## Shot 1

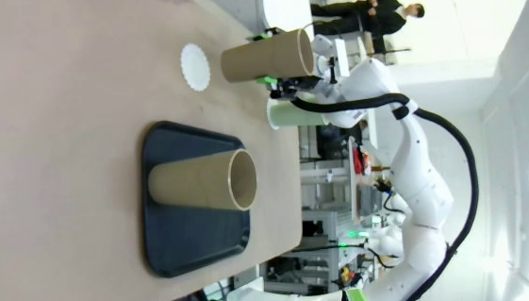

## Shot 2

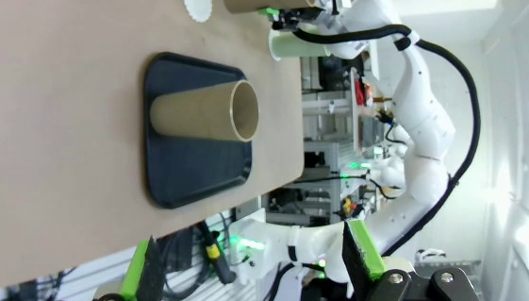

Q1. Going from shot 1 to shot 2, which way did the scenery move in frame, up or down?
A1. Up.

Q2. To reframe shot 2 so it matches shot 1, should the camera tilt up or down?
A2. Up.

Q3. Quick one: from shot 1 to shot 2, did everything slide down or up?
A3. Up.

